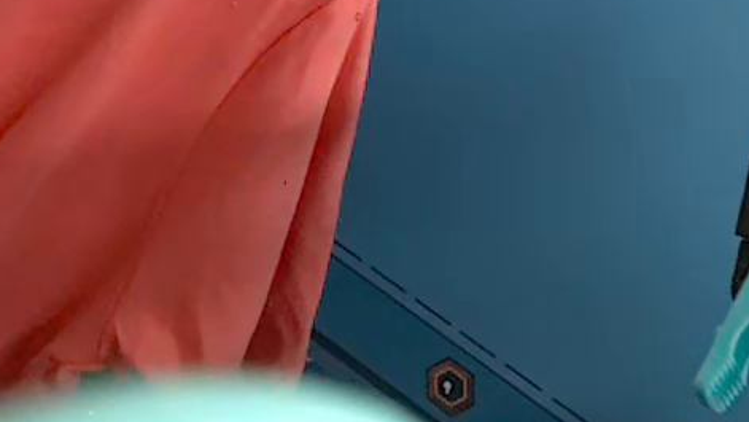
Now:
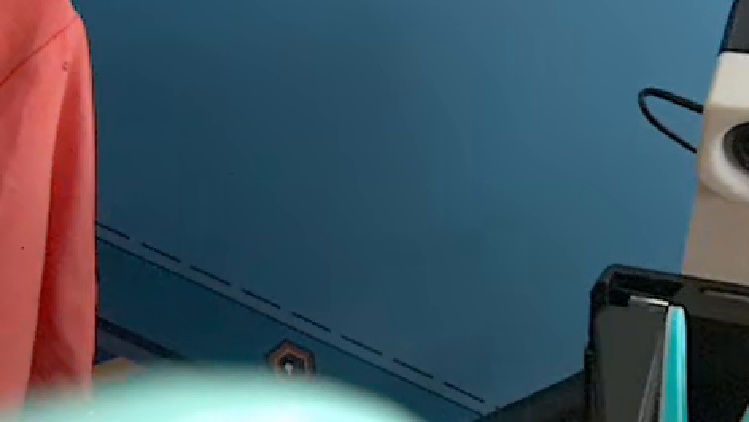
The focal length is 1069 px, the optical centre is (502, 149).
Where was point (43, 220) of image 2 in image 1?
[306, 162]
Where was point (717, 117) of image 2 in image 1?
moved
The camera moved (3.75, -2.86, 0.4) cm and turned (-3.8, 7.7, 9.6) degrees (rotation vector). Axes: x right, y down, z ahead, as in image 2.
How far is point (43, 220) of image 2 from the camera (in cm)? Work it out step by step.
Match in image 1: (306, 162)
Lens distortion: small
Without the rotation = (306, 162) rotated by (3.8, -7.7, -9.6) degrees = (152, 136)
Shift in x = 152 - 43 = 109 px
Pixels from centre = 152 - 502 = -350 px
Depth = (focal length × move right - pixels from centre × move ahead) / shift = (1069 × 3.75 - (-350) × 0.4) / 109 = (4008.75 - (-140)) / 109 = 4148.75 / 109 = 38.1 cm
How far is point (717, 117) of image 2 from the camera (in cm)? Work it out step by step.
Match in image 1: it moved, so can't triangulate
Depth ≈ 27.6 cm
